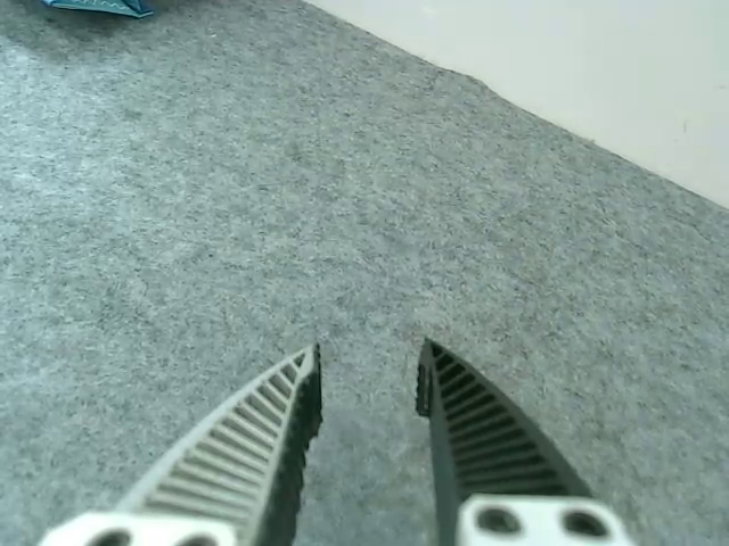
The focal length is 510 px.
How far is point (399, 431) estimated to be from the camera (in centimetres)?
21.2

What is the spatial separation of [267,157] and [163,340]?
134 millimetres

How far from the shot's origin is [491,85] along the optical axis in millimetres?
429

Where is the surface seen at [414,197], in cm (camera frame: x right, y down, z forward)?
(3.1, -4.6, 31.3)

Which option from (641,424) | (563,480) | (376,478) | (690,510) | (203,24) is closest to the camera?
(563,480)

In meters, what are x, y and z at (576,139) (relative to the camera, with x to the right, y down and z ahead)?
(0.173, -0.108, 0.417)

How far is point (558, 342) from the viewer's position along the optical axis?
268 millimetres

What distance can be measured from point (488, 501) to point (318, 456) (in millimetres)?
131

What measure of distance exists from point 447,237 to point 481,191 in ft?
0.19

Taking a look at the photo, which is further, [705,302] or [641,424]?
[705,302]

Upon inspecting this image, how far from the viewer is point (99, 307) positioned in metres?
0.21

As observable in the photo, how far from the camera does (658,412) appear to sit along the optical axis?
25.6cm

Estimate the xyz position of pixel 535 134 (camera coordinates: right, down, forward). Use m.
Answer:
(0.136, -0.109, 0.403)

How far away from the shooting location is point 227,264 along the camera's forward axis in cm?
24.3

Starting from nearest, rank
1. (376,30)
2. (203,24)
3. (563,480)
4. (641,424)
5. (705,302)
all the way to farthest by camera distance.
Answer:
1. (563,480)
2. (641,424)
3. (705,302)
4. (203,24)
5. (376,30)

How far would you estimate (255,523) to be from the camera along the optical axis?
7.7 centimetres

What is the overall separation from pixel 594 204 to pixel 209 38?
0.30 metres

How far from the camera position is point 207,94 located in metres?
0.33

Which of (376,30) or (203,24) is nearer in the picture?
(203,24)

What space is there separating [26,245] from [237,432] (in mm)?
179

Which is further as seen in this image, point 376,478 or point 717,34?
point 717,34

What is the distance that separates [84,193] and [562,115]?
0.35 m

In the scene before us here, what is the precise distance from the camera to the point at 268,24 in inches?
15.88
